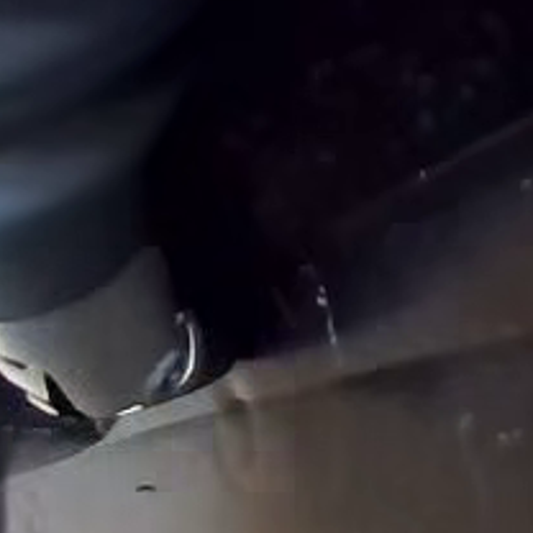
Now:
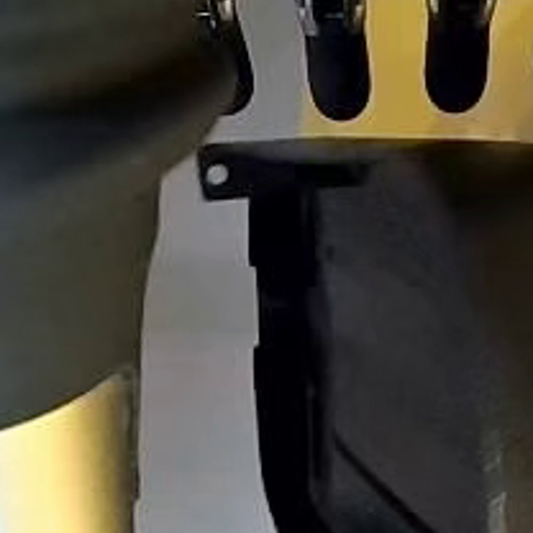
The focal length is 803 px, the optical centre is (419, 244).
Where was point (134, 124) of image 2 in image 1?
on the gripper
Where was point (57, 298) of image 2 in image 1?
on the gripper
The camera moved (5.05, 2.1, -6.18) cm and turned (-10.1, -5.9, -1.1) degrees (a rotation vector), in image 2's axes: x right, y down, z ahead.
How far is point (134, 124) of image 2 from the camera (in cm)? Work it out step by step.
Match in image 1: it moves with the camera, so can't triangulate
Estimated depth ≈ 6.1 cm
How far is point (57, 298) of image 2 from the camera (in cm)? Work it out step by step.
Match in image 1: it moves with the camera, so can't triangulate
Estimated depth ≈ 6.8 cm
